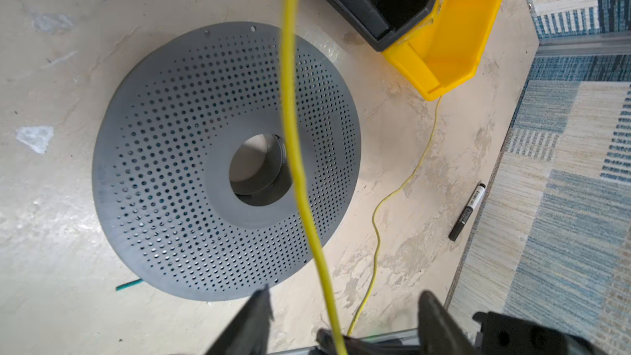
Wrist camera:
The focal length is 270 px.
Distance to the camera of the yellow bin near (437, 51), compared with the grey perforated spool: farther.
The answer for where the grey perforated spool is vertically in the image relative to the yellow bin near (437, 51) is down.
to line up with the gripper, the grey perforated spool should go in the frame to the right.
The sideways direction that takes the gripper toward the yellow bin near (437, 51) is right.
